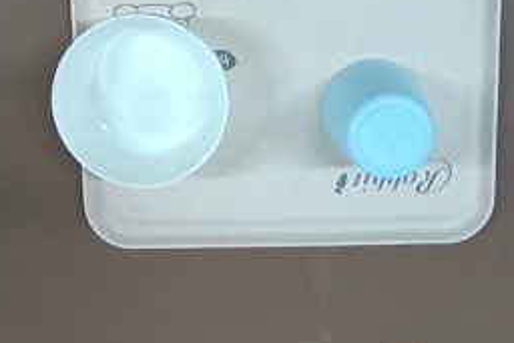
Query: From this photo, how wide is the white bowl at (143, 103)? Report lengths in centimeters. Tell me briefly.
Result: The white bowl at (143, 103) is approximately 12.0cm in width.
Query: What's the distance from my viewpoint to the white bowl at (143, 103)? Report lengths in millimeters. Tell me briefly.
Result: The depth of the white bowl at (143, 103) is 565mm.
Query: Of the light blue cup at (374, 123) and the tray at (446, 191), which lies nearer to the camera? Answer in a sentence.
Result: Of the light blue cup at (374, 123) and the tray at (446, 191), nearest the camera position is the light blue cup.
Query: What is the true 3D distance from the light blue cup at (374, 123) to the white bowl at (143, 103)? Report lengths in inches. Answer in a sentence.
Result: The real-world distance between the light blue cup at (374, 123) and the white bowl at (143, 103) is approximately 6.7in.
